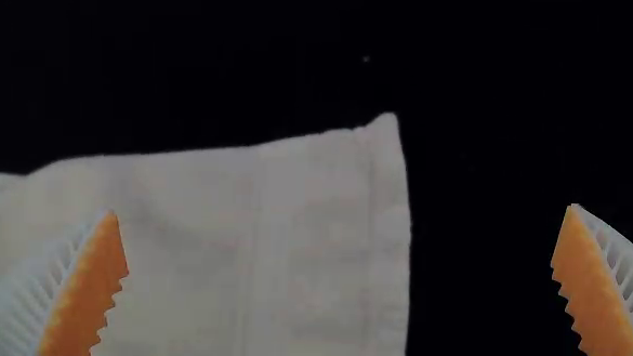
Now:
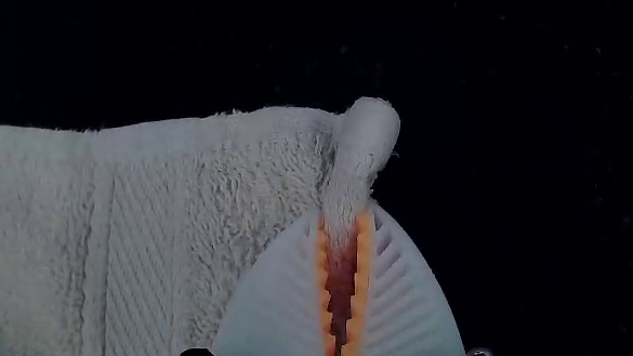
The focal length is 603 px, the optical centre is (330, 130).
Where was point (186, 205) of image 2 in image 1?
[297, 169]
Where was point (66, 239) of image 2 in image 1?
[241, 188]
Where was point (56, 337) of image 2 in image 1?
[232, 229]
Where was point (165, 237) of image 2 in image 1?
[288, 182]
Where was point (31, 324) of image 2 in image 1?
[219, 226]
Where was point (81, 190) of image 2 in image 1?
[249, 169]
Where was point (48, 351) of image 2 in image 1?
[227, 236]
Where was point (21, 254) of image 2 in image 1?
[215, 198]
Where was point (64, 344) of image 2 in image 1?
[236, 232]
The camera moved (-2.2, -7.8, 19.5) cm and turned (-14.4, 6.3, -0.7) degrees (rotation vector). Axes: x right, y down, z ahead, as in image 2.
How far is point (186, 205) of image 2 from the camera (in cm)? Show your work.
Match in image 1: (297, 169)
Lens distortion: small
With the camera's turn undone = (297, 169) rotated by (14.4, -6.3, 0.7) degrees = (229, 15)
Parallax in y = 15 - 205 = -190 px
Pixels from centre = 15 - 130 = -115 px
Depth = (focal length × move down - pixels from centre × move ahead) / parallax = (603 × (-7.8) - (-115) × 19.5) / (-190) = (-4703.4 - (-2242.5)) / (-190) = -2460.9 / (-190) = 13.0 cm
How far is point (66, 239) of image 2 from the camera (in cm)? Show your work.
Match in image 1: (241, 188)
Lens distortion: too large to triangulate
Depth ≈ 13.2 cm
